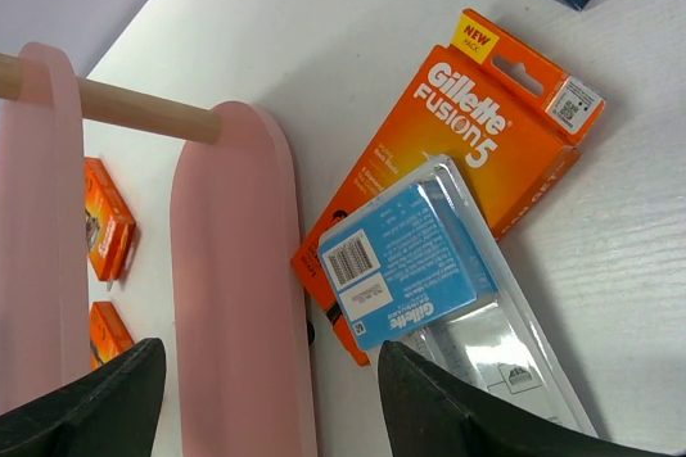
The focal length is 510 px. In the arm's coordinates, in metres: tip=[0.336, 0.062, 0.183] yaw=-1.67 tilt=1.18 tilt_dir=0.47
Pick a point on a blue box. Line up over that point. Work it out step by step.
Blue box: at (405, 266)
Going straight down, the gripper lands at: (530, 320)
Offset right in the picture: about -0.051 m
Offset up in the picture: about 0.028 m
Picture right, in the arm's axes = (cos(yaw), sin(yaw)) = (cos(-1.67), sin(-1.67)) = (-0.099, -0.995)
Picture up, in the arm's axes = (-sin(yaw), cos(yaw)) = (0.995, -0.099)
Move = offset right * picture right + offset up * picture up = -0.051 * (-0.099, -0.995) + 0.028 * (0.995, -0.099) = (0.033, 0.048) m
New position = tip + move = (0.336, 0.062) + (0.033, 0.048) = (0.369, 0.110) m
Length of the move = sqrt(0.033^2 + 0.048^2) = 0.058 m
Lined up to begin with (within 0.02 m)? 0.058 >= 0.02, so no
